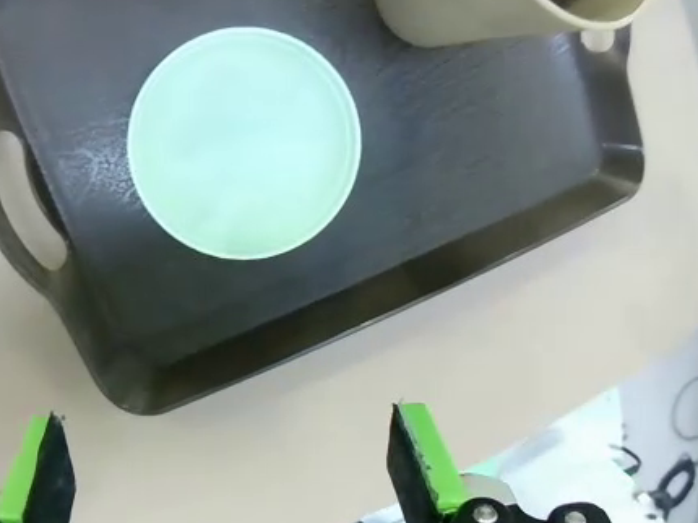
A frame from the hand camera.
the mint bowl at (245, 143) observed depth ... 28.8 cm
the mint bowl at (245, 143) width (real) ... 11.4 cm
